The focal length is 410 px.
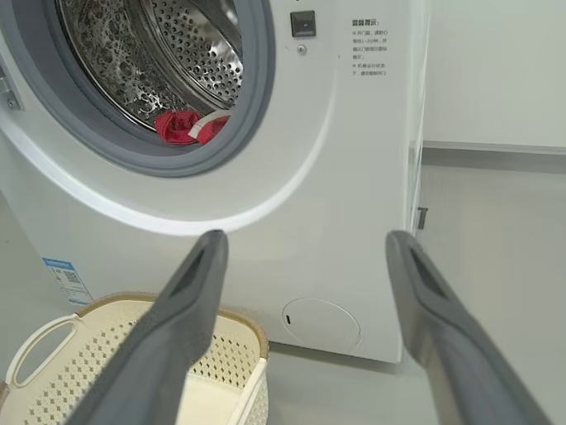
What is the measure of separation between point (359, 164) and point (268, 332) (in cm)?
29.3

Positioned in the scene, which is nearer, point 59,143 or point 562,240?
point 59,143

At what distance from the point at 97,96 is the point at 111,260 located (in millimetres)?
221

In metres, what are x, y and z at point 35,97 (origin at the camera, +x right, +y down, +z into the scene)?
(-0.290, -0.135, 0.484)

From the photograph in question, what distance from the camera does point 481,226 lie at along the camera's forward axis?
2.593 feet

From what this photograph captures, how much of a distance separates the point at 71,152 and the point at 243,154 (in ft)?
0.775

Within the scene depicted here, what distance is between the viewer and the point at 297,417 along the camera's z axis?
50.1 centimetres

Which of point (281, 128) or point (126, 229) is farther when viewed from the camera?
point (126, 229)

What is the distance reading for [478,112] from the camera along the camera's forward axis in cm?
90.2

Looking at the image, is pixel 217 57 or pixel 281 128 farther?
pixel 217 57

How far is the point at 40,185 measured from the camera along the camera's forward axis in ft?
1.755

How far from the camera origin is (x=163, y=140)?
52.6cm

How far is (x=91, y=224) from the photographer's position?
21.35 inches

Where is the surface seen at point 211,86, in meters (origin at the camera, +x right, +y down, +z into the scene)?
(-0.139, -0.243, 0.803)

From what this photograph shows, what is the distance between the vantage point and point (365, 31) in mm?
320

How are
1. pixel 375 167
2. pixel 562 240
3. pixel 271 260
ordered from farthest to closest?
pixel 562 240, pixel 271 260, pixel 375 167

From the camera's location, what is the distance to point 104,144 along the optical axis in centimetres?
49.0

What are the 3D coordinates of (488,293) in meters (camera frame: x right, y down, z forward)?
(0.333, 0.131, 0.643)

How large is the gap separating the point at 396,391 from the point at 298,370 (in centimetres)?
13.5

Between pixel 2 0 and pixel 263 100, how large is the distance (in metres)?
0.302

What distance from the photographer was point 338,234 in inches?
17.06

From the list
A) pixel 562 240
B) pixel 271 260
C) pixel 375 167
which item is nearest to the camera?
pixel 375 167

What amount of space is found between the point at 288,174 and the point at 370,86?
0.414 feet
